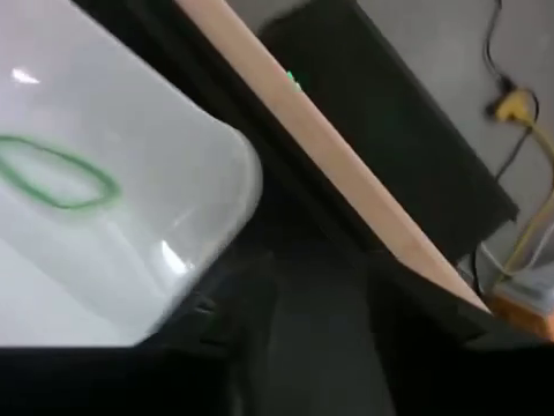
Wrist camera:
Q: closer one? the spot at pixel 502,170 / the spot at pixel 412,142
A: The spot at pixel 412,142 is in front.
Q: Estimate depth: the spot at pixel 506,183. Answer in centimetres.
A: Depth: 104.5 centimeters.
Q: From the spot at pixel 330,41, how far is the spot at pixel 502,170 (centimetres)?
A: Around 77.6 centimeters.
Q: Can you tell how far the spot at pixel 311,179 is from the camera (centimetres)?
A: It's 20.0 centimeters away.
Q: is the spot at pixel 359,362 nearer to camera compared to the spot at pixel 330,41
(yes/no)
A: yes
Q: Please determine how far apart the spot at pixel 506,183 and the spot at pixel 412,142 are. Answer in centimetres.
A: ~68.3 centimeters
Q: What's the depth to the spot at pixel 209,54 (centimetres)?
A: The camera is 19.4 centimeters from the spot at pixel 209,54.
Q: How far off is the spot at pixel 209,54 from the spot at pixel 311,179 (centimetres)?
A: It comes to 8.3 centimeters.
